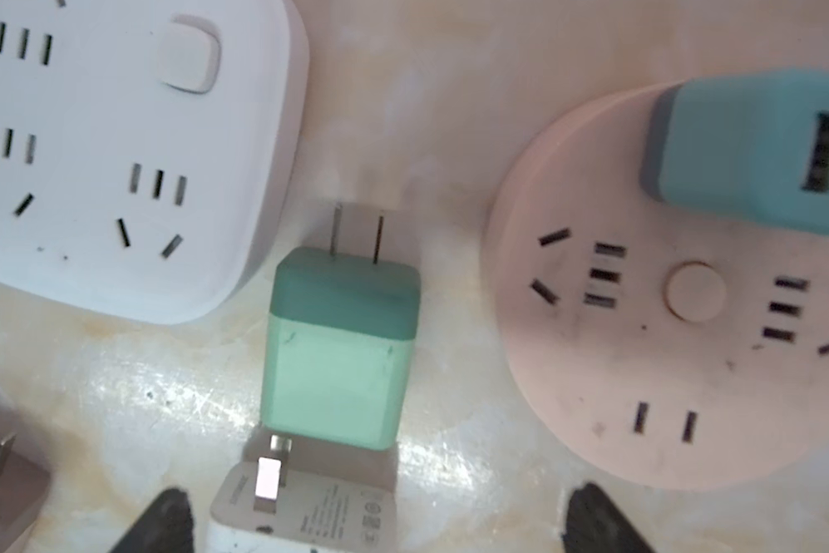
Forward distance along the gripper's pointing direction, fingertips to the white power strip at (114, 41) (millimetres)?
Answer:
That'd be 85 mm.
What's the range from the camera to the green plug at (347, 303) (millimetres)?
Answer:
I'd say 151 mm.
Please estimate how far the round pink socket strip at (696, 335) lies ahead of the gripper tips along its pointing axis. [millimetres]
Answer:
51 mm.
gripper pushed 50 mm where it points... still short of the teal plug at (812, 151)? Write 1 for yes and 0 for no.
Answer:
0
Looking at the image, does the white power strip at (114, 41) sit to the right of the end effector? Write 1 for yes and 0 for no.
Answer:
0
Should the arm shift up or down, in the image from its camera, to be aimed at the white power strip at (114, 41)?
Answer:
The answer is up.
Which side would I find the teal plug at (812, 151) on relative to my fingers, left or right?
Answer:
Right, as far as I can tell.
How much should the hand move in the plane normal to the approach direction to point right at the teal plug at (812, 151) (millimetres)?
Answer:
The gripper should go 77 mm to the right and 51 mm up.
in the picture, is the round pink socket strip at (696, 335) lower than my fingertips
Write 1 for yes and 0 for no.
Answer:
0.
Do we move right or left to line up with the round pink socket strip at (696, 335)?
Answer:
Right, no doubt.
